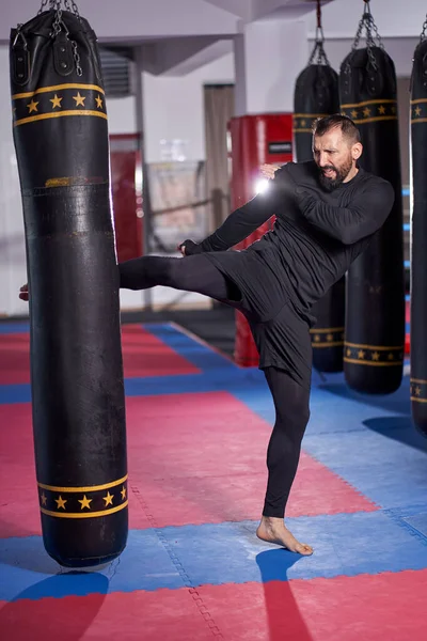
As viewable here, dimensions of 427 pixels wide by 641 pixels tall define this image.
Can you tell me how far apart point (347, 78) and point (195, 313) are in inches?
296

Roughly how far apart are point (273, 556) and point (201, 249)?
1.24m

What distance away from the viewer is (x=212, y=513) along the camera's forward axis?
4160 mm

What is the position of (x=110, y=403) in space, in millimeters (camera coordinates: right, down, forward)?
(-357, 287, 3203)

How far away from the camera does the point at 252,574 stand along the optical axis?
11.2ft

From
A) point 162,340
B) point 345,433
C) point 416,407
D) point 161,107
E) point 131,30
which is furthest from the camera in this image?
point 161,107

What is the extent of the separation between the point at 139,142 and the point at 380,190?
9.68 m

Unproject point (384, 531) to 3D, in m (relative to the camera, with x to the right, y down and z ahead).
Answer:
(0.72, 0.88, 3.87)

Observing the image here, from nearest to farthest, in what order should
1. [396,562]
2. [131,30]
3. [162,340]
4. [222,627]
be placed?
[222,627] < [396,562] < [131,30] < [162,340]

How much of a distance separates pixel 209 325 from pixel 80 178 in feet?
27.2

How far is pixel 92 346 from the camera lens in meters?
3.12

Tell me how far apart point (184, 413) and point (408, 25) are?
162 inches

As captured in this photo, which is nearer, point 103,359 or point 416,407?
point 103,359

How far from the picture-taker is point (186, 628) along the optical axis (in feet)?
9.70

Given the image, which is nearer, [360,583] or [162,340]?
[360,583]

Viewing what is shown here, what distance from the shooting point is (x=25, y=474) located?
191 inches

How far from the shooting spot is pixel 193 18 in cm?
771

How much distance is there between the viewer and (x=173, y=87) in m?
12.8

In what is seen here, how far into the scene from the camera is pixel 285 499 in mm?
3672

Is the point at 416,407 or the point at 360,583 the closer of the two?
the point at 360,583

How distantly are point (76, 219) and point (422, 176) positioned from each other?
7.12ft

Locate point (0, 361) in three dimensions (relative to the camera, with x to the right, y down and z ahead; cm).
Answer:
(-206, 40, 892)

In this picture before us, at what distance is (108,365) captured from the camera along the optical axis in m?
3.18
